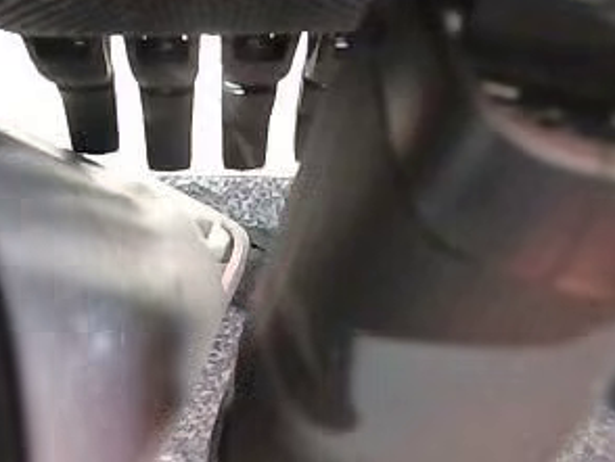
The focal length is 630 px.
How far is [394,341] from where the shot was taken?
0.229ft

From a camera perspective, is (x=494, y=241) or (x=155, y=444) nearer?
(x=494, y=241)

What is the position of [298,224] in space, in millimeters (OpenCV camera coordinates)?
(-1, -1, 77)

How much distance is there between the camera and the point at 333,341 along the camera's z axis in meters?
0.074

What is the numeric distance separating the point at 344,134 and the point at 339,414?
0.033 m

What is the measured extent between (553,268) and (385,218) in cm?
1.5

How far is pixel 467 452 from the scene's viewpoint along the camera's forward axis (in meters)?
0.078

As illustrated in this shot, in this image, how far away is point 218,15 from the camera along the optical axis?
7.7cm

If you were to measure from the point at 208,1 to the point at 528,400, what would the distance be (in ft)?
0.185

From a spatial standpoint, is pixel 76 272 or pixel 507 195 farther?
pixel 76 272

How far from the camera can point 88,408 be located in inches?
3.17

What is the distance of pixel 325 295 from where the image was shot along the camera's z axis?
0.238 feet

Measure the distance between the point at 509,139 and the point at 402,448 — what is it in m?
0.040

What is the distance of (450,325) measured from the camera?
0.067 m

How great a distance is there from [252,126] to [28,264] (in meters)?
0.086

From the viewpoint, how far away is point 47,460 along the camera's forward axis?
7.2 cm

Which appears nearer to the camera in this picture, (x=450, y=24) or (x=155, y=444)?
(x=450, y=24)

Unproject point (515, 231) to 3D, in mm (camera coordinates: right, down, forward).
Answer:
(18, 0, 60)

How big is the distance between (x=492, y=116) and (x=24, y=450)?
0.193 feet

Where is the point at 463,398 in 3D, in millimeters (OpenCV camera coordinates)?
(16, 18, 73)

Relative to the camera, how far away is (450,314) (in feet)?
0.218
